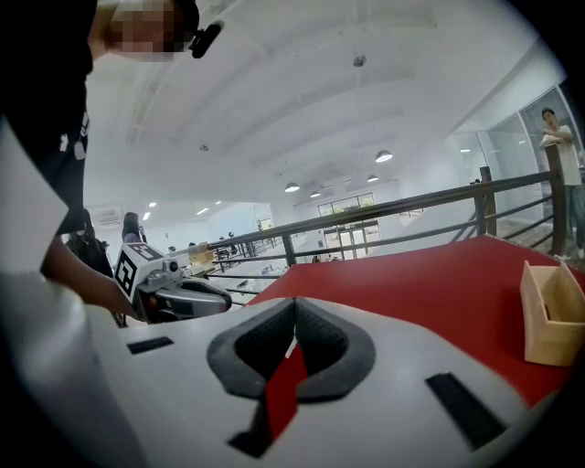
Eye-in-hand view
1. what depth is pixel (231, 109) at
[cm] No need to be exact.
233 centimetres
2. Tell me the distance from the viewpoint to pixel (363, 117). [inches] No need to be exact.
126 inches
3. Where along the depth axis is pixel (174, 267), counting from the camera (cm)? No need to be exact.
19 centimetres
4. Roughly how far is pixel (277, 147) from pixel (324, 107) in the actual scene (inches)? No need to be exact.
80 inches
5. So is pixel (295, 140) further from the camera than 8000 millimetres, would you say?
no
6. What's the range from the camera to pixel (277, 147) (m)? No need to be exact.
4.31 metres
